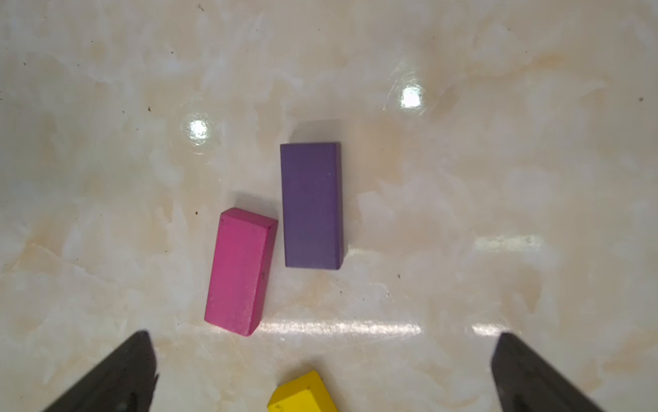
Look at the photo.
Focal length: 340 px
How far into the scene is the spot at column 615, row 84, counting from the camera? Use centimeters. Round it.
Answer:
15
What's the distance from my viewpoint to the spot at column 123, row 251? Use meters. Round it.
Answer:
0.22
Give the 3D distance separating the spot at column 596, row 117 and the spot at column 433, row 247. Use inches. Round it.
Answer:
4
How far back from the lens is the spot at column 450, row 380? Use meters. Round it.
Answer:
0.19
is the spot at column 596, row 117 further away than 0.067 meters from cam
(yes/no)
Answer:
yes
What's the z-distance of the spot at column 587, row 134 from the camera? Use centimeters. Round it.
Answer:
16
